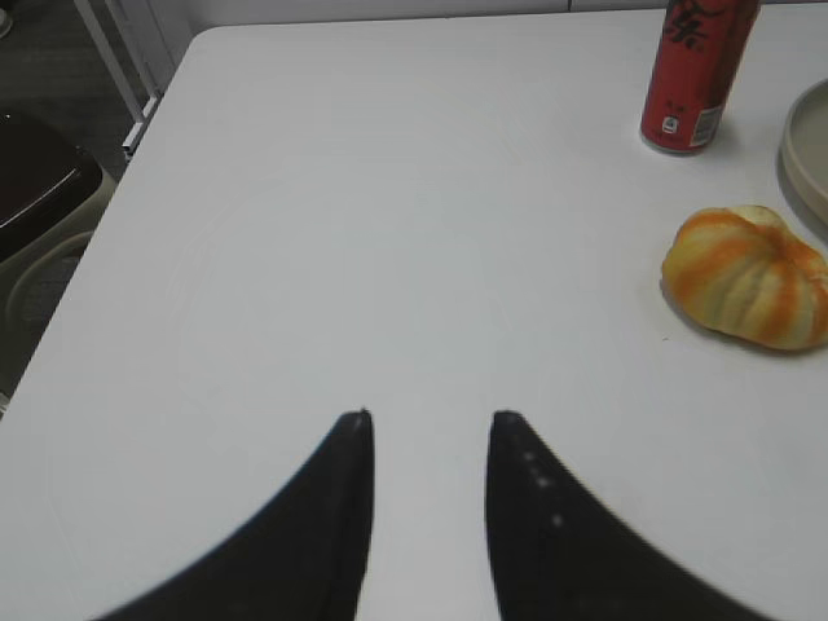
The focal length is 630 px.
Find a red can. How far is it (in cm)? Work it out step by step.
Position in the image: (692, 71)
Endpoints: (655, 63), (733, 81)
Apparent span = sqrt((733 - 655)^2 + (81 - 63)^2) = 80 px
Physical span ≈ 5.1 cm
Distance from the camera = focal length * physical span / apparent span = 630 * 5.1 / 80 = 40.2 cm
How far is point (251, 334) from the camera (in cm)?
40.5
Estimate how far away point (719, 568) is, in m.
0.299
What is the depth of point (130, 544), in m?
0.333
